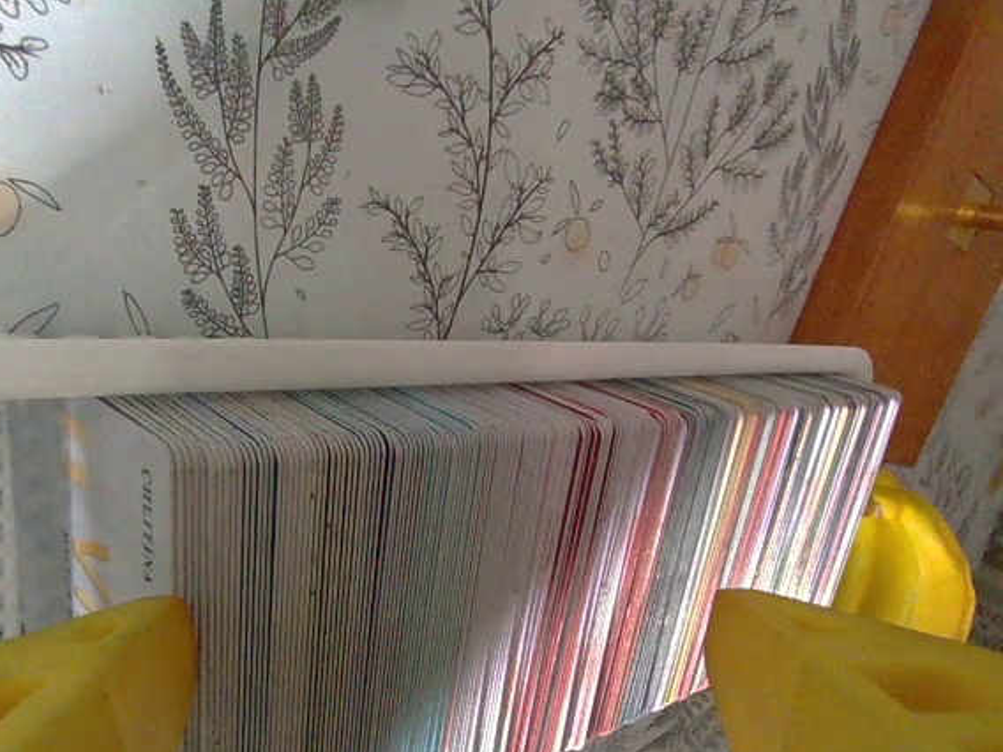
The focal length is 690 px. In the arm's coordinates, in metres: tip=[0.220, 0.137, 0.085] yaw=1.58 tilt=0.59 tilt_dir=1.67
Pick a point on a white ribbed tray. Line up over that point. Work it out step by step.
White ribbed tray: at (313, 364)
Going straight down, the gripper lands at: (383, 555)
Offset right in the image: about -0.002 m
Offset up in the image: about 0.028 m
Image right, in the arm's axes = (cos(yaw), sin(yaw)) = (cos(1.58), sin(1.58)) = (-0.009, 1.000)
Image up, in the arm's axes = (-sin(yaw), cos(yaw)) = (-1.000, -0.009)
Move = offset right * image right + offset up * image up = -0.002 * (-0.009, 1.000) + 0.028 * (-1.000, -0.009) = (-0.028, -0.002) m
Goal = tip + move = (0.220, 0.137) + (-0.028, -0.002) = (0.192, 0.135) m
Length of the move = sqrt((-0.028)^2 + (-0.002)^2) = 0.028 m
Lined up before the move (within 0.02 m)? 0.028 >= 0.02, so no
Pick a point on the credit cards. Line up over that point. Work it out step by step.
Credit cards: at (491, 541)
Going straight down, the gripper lands at: (383, 555)
Offset right in the image: about 0.021 m
Offset up in the image: about -0.006 m (as if seen from straight overhead; perspective puts the point's pixel above the landing spot)
Image right, in the arm's axes = (cos(yaw), sin(yaw)) = (cos(1.58), sin(1.58)) = (-0.009, 1.000)
Image up, in the arm's axes = (-sin(yaw), cos(yaw)) = (-1.000, -0.009)
Move = offset right * image right + offset up * image up = 0.021 * (-0.009, 1.000) + (-0.006) * (-1.000, -0.009) = (0.006, 0.021) m
Goal = tip + move = (0.220, 0.137) + (0.006, 0.021) = (0.226, 0.158) m
Length of the move = sqrt(0.006^2 + 0.021^2) = 0.022 m
Lined up before the move (within 0.02 m)? 0.022 >= 0.02, so no
